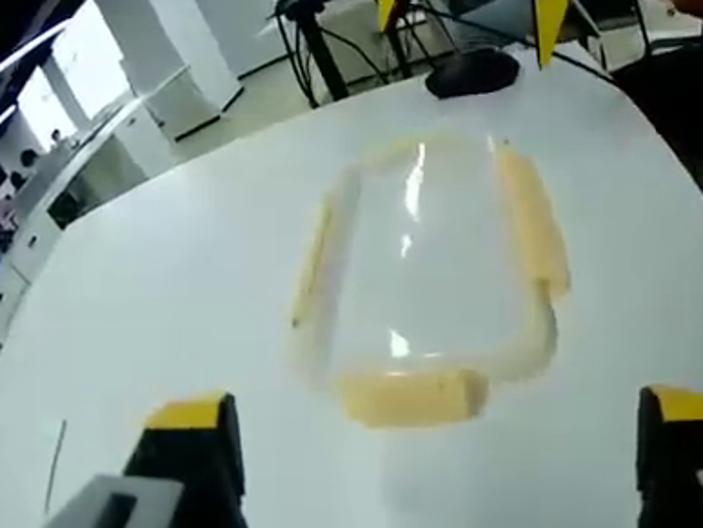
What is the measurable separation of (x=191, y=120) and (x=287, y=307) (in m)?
3.860

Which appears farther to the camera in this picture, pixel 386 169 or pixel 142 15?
pixel 142 15

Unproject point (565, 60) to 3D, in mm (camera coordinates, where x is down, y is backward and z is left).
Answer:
(-208, -306, -213)

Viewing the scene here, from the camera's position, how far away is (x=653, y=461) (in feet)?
0.199

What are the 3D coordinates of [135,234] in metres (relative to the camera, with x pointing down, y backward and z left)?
(-0.032, -0.497, 0.320)

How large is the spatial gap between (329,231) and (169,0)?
4131mm

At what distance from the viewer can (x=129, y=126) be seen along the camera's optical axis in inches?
90.77

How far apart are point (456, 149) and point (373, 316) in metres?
0.156

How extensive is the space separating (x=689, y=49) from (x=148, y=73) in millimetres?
4281

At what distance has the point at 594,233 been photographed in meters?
0.182

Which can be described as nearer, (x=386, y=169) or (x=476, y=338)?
(x=476, y=338)

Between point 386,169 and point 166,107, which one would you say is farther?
point 166,107

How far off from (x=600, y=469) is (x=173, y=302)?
34.2cm

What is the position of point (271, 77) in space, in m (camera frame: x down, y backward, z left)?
(-1.985, -3.783, 0.955)

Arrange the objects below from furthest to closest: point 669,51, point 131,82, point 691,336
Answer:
point 131,82
point 669,51
point 691,336

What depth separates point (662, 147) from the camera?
0.190m

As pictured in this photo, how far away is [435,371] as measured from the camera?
175mm

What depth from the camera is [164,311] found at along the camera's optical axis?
1.079 feet

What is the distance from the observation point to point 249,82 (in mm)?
4105

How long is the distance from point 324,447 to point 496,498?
8.8 cm

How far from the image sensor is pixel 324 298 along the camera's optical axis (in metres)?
0.247

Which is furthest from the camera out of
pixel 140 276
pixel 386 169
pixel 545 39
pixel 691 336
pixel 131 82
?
pixel 131 82

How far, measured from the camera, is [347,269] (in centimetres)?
25.4
